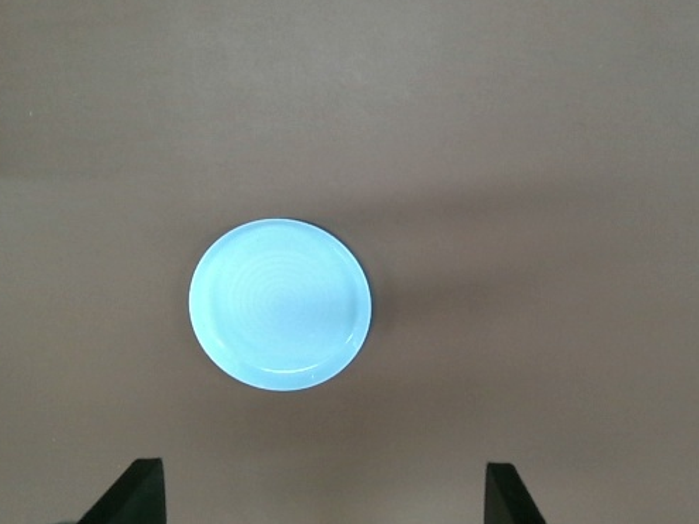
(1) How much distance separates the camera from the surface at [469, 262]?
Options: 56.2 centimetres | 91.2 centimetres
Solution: 56.2 centimetres
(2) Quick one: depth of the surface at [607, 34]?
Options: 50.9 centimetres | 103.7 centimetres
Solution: 50.9 centimetres
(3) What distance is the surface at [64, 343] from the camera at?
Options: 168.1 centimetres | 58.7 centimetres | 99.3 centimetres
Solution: 58.7 centimetres
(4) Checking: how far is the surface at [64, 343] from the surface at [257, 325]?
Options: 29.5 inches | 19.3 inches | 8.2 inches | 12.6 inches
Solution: 8.2 inches
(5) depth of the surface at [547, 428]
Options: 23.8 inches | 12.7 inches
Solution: 23.8 inches
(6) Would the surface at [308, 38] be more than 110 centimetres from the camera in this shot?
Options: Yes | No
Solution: No
